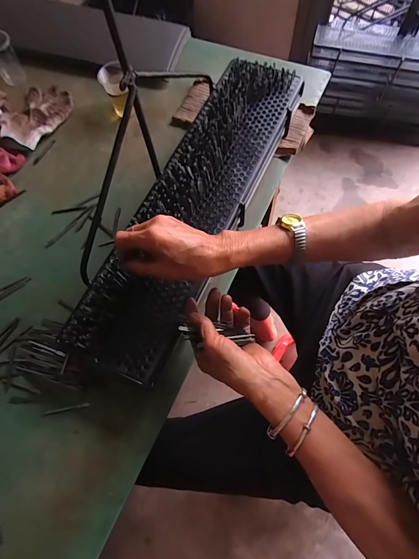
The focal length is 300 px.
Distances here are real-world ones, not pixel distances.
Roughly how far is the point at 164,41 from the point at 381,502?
93.9 cm

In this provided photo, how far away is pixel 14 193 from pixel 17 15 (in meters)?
0.495

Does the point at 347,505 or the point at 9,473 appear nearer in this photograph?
the point at 347,505

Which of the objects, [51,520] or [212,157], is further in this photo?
[212,157]

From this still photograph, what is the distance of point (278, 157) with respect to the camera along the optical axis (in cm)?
60.6

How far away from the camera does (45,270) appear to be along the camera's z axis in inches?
20.74

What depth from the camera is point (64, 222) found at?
563mm

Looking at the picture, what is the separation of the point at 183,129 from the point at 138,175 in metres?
0.146

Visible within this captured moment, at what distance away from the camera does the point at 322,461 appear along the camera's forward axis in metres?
0.269

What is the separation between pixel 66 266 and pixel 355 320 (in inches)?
18.63

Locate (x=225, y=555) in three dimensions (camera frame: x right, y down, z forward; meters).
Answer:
(0.046, 0.805, 0.802)

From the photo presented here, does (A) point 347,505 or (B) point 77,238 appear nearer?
(A) point 347,505

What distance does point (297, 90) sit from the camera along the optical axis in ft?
1.933

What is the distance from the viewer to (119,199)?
58.1cm

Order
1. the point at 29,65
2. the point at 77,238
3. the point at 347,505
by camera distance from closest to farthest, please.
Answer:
the point at 347,505
the point at 77,238
the point at 29,65

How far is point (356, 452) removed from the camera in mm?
280

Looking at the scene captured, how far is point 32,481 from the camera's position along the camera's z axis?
0.387 meters

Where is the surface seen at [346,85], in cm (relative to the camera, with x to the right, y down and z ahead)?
(54.7, -76.6, 126.6)

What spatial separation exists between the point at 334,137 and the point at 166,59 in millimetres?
943

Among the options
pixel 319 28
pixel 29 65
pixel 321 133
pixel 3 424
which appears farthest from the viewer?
pixel 321 133

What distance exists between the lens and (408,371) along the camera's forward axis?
28.8 centimetres

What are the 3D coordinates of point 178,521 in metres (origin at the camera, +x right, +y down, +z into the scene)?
(-0.092, 0.717, 0.826)

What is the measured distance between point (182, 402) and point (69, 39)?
42.06 inches
